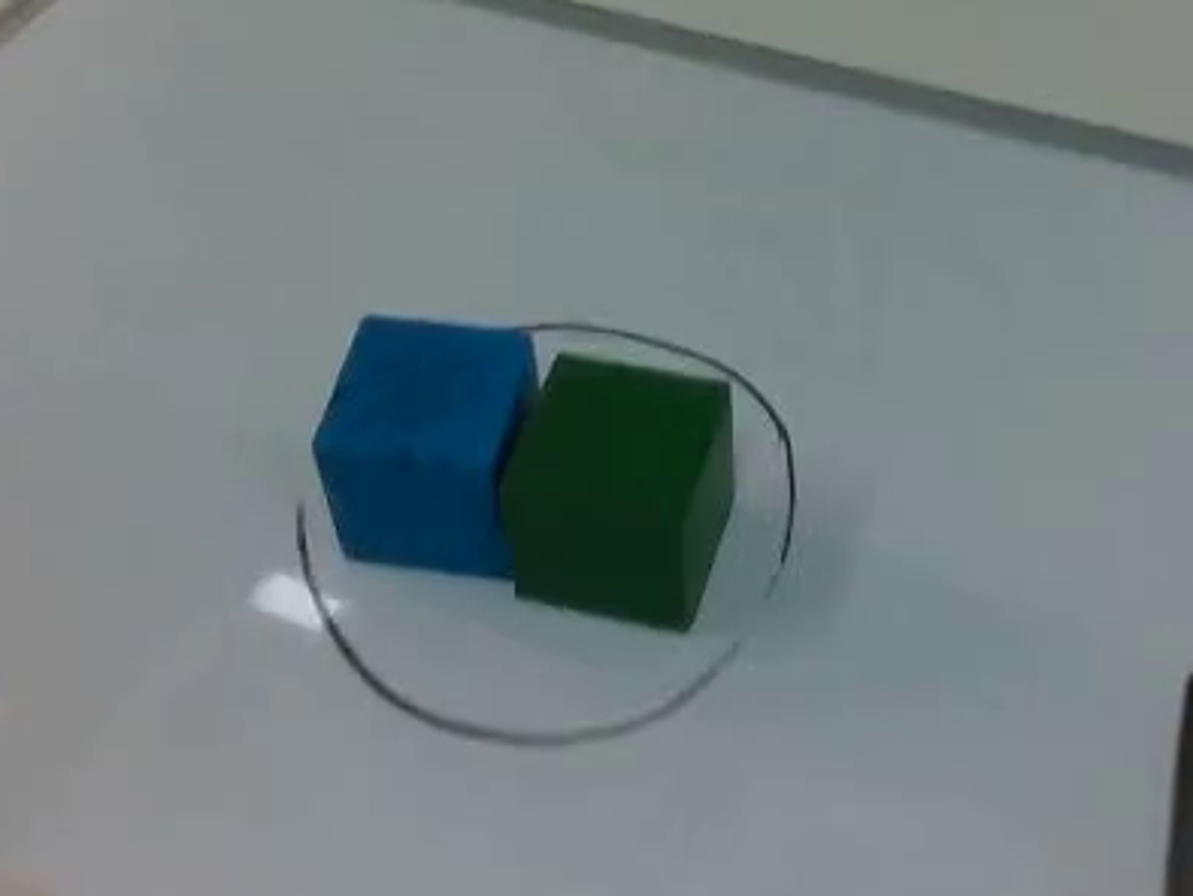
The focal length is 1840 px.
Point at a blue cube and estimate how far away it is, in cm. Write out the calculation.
Position in the image: (425, 446)
Opposite edges: (404, 568), (436, 322)
Span in pixels = √((436 - 404)² + (568 - 322)²) = 248 px
Actual span ≈ 6.7 cm
Distance = focal length · actual span / span in pixels = 1840 · 6.7 / 248 = 49.7 cm
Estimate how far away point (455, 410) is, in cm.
47.8
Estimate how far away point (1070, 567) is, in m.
0.492
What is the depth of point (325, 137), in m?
0.649
